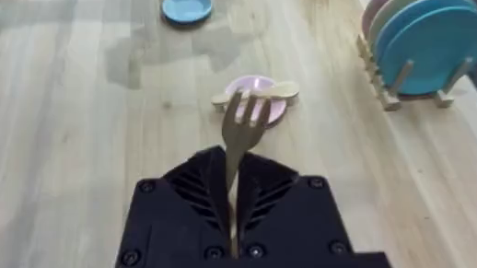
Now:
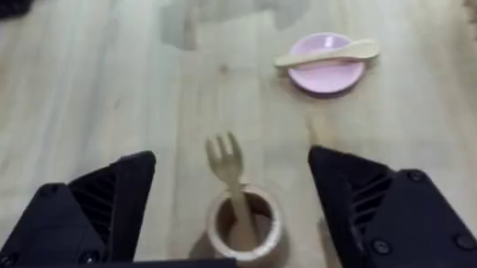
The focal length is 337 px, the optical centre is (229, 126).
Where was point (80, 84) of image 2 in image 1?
[26, 120]
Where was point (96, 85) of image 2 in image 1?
[42, 121]
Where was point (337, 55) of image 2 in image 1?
[264, 94]
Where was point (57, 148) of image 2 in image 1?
[1, 184]
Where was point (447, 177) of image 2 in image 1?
[353, 193]
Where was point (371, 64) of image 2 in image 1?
[291, 101]
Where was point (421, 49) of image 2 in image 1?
[330, 90]
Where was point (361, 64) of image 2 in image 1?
[284, 102]
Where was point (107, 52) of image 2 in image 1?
[53, 89]
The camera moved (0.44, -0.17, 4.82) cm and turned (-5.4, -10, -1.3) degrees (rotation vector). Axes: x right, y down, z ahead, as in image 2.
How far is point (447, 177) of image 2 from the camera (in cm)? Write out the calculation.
In image 1: (353, 193)
Lens distortion: small
With the camera's turn undone = (353, 193) rotated by (5.4, 10, 1.3) degrees = (421, 168)
Disparity in x = 421 - 447 = -26 px
Pixels from centre = 421 - 229 = 192 px
Depth = (focal length · move right - pixels from centre · move ahead) / disparity = (337 · 0.44 - 192 · 4.82) / (-26) = (148.28 - 925.44) / (-26) = -777.16 / (-26) = 29.9 cm
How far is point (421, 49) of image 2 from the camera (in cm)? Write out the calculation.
In image 1: (330, 90)
Lens distortion: small
With the camera's turn undone = (330, 90) rotated by (5.4, 10, 1.3) degrees = (402, 57)
Disparity in x = 402 - 421 = -19 px
Pixels from centre = 402 - 229 = 173 px
Depth = (focal length · move right - pixels from centre · move ahead) / disparity = (337 · 0.44 - 173 · 4.82) / (-19) = (148.28 - 833.86) / (-19) = -685.58 / (-19) = 36.1 cm
